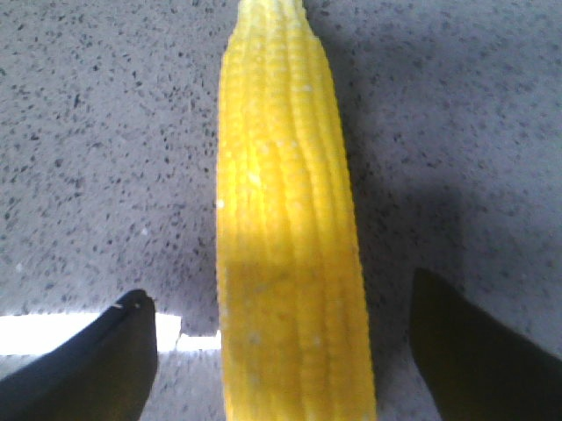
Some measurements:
- TCP correction for the bright yellow tapered corn cob at pixel (295,326) (cm; positive means right and up): (0, -1)
